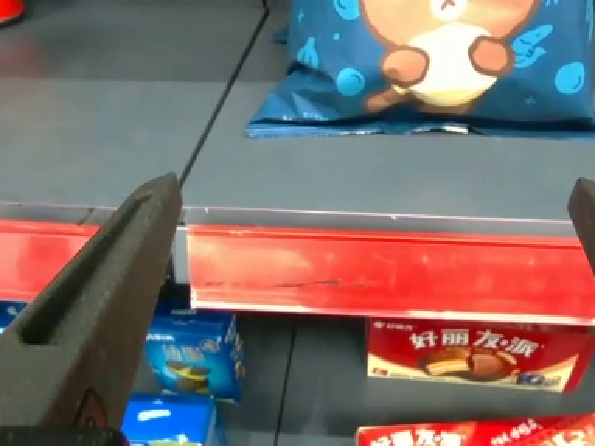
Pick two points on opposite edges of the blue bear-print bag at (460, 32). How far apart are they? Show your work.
Real size ≈ 15.9 cm
Edges: (289, 31), (591, 34)
Apparent size = sqrt((591 - 289)^2 + (34 - 31)^2) = 302 px
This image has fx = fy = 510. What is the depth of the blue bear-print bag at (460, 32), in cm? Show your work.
Depth = focal length * real size / apparent size = 510 * 15.9 / 302 = 26.9 cm
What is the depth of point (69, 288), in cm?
8.4
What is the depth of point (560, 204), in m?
0.24
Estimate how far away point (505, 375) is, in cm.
60.1
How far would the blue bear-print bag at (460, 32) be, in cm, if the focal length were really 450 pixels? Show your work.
Depth = focal length * real size / apparent size = 450 * 15.9 / 302 = 23.7 cm
